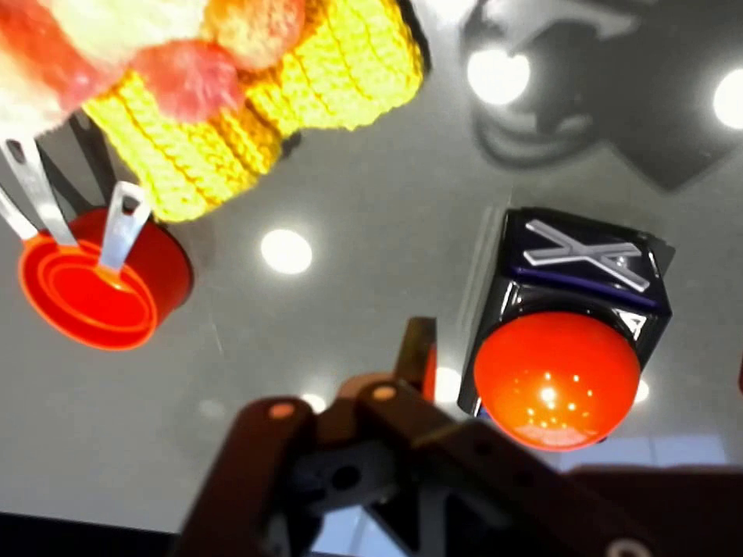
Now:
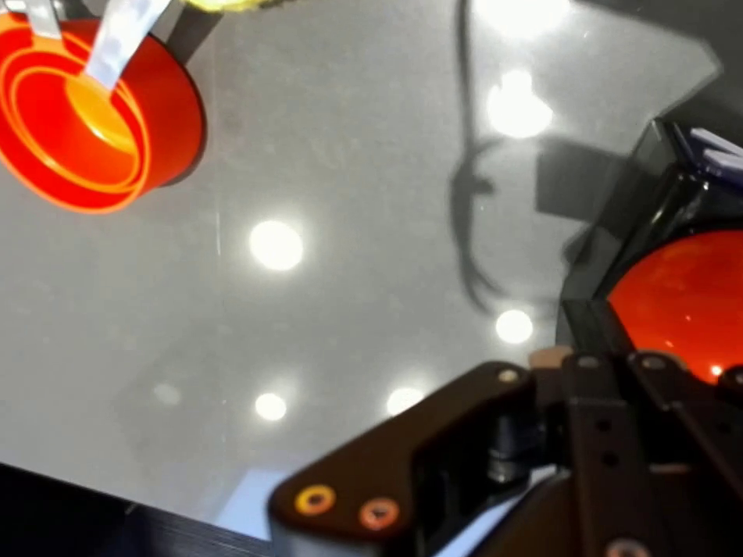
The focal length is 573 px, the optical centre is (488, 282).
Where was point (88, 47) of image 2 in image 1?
[99, 247]
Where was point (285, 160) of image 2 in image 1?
[255, 281]
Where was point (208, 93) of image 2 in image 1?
[188, 244]
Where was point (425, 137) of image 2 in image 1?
[352, 251]
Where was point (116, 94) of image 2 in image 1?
[124, 272]
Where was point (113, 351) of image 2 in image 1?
[159, 431]
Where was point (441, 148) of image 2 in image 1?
[366, 256]
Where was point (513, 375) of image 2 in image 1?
on the gripper
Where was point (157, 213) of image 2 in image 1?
[170, 331]
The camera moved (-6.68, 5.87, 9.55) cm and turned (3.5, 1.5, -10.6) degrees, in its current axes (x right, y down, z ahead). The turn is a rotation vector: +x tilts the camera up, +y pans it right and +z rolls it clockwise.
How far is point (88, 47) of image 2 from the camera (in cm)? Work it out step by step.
Same point in image 1: (99, 247)
Lens distortion: small
Corrected for the turn = (99, 247) rotated by (-3.5, -1.5, 10.6) degrees = (89, 208)
Parallax in y = 208 - 47 = 161 px
Pixels from centre = 208 - 282 = -74 px
Depth = (focal length * move down - pixels from centre * move ahead) / parallax = (573 * 5.87 - (-74) * 9.55) / 161 = (3363.51 - (-706.7)) / 161 = 4070.21 / 161 = 25.3 cm
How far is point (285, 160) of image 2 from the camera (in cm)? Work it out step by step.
Same point in image 1: (255, 281)
Lens distortion: small
Corrected for the turn = (255, 281) rotated by (-3.5, -1.5, 10.6) degrees = (239, 271)
Parallax in y = 271 - 160 = 111 px
Pixels from centre = 271 - 282 = -11 px
Depth = (focal length * move down - pixels from centre * move ahead) / parallax = (573 * 5.87 - (-11) * 9.55) / 111 = (3363.51 - (-105.05)) / 111 = 3468.56 / 111 = 31.2 cm
